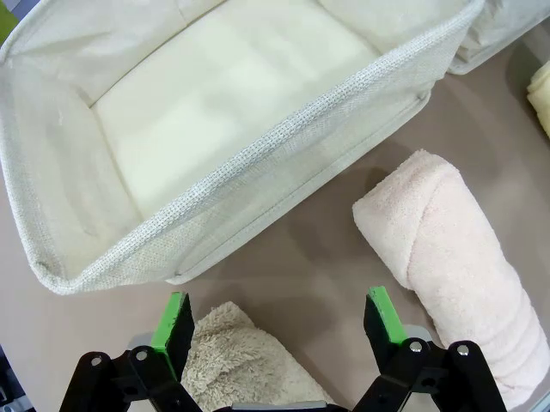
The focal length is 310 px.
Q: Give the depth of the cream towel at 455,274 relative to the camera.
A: 16.6 centimeters
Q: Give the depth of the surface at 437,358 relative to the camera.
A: 8.9 centimeters
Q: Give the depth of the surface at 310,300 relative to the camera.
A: 23.4 centimeters
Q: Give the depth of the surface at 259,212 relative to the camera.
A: 22.1 centimeters
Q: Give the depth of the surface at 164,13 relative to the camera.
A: 23.2 centimeters
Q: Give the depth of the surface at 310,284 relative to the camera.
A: 23.5 centimeters
